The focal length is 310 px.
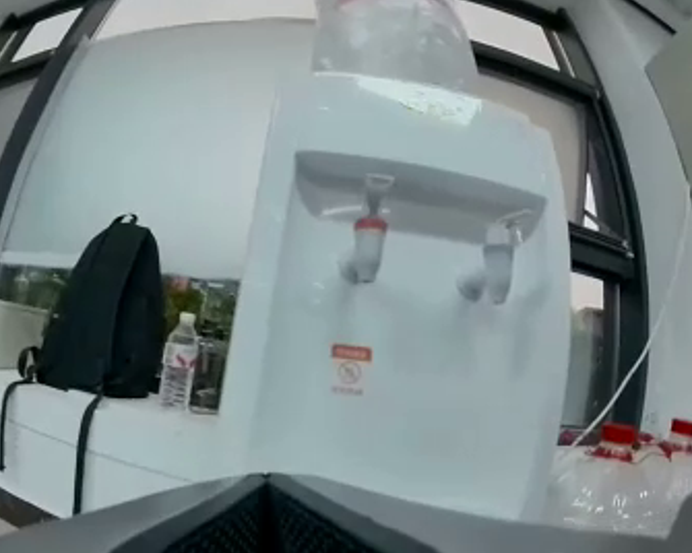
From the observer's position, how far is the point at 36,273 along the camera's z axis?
87.5 cm

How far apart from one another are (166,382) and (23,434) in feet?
1.30

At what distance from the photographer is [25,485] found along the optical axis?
38.2 cm

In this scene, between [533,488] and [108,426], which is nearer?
[533,488]

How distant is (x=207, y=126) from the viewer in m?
1.07

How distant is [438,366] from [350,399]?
0.09 metres

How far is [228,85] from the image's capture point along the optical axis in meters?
1.13

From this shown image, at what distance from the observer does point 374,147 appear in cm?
28.1

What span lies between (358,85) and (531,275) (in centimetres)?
24.9

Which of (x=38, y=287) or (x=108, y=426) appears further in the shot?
(x=38, y=287)

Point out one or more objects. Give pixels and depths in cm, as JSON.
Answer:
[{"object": "black backpack", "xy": [102, 339], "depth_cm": 56.9}, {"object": "dispenser", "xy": [407, 339], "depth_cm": 27.8}]

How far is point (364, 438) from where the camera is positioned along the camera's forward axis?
24.8cm

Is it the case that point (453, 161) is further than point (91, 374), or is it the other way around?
point (91, 374)

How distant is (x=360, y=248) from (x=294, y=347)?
9.8 centimetres

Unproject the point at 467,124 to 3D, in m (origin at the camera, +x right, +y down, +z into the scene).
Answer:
(0.124, -0.151, 0.305)

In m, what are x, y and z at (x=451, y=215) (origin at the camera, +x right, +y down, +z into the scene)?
(0.104, -0.061, 0.314)

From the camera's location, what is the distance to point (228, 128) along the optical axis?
3.544ft

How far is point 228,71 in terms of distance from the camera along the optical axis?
115.1cm
